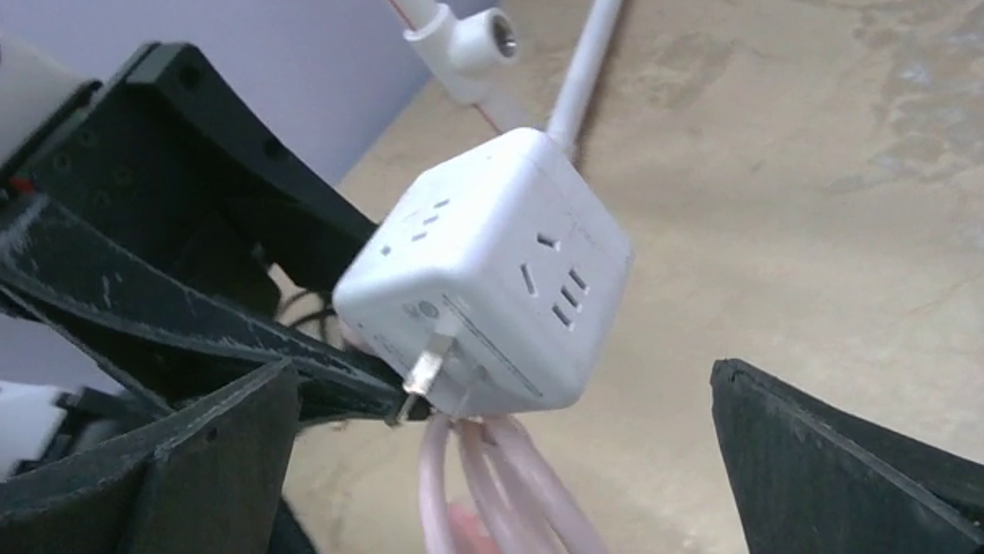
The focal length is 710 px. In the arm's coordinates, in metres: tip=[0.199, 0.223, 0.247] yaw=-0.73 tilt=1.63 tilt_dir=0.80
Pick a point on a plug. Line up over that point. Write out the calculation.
Plug: at (479, 287)
Going straight down, the gripper lands: below the image
Offset right in the image ≈ -0.005 m
Offset up in the image ≈ 0.021 m
Image right, in the arm's axes = (cos(yaw), sin(yaw)) = (cos(-0.73), sin(-0.73)) = (0.745, -0.667)
Image up, in the arm's axes = (-sin(yaw), cos(yaw)) = (0.667, 0.745)
Move = offset right * image right + offset up * image up = -0.005 * (0.745, -0.667) + 0.021 * (0.667, 0.745) = (0.010, 0.019) m
Goal = tip + move = (0.199, 0.223) + (0.010, 0.019) = (0.209, 0.242) m
Distance to move = sqrt(0.010^2 + 0.019^2) = 0.021 m
Lined up before moving (within 0.02 m)? 0.021 >= 0.02, so no
